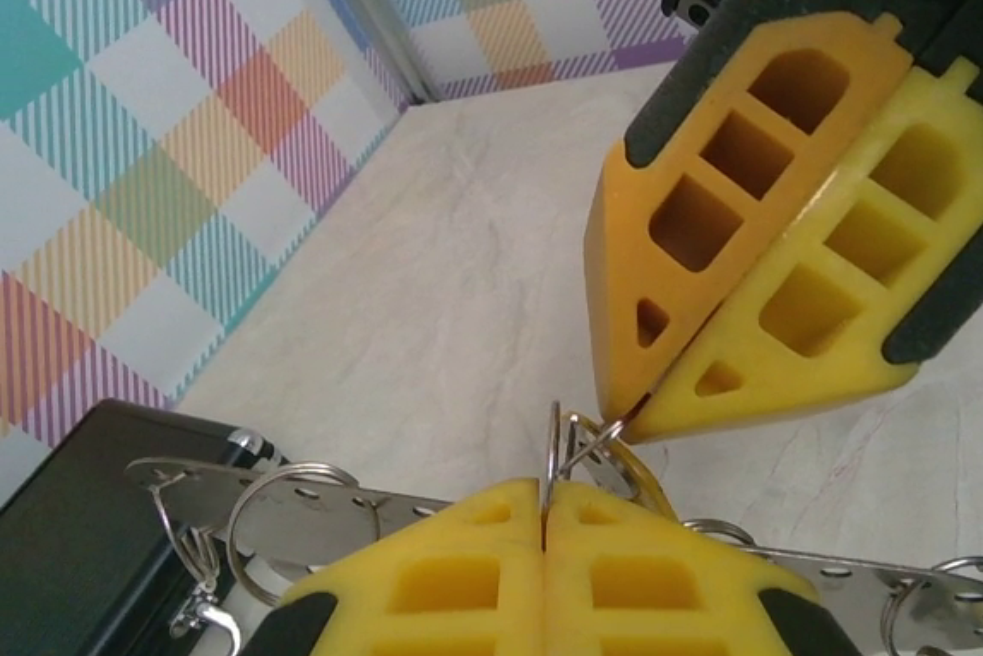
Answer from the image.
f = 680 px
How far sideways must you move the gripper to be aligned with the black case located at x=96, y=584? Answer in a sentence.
Seen from the wrist camera, the black case is offset from the fingertips by 26.1 cm to the left.
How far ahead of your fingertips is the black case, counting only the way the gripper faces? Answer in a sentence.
In the gripper's forward direction, the gap from the tips to the black case measures 20.3 cm.
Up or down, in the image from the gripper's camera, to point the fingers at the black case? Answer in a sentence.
In the gripper's camera frame, the direction toward the black case is down.
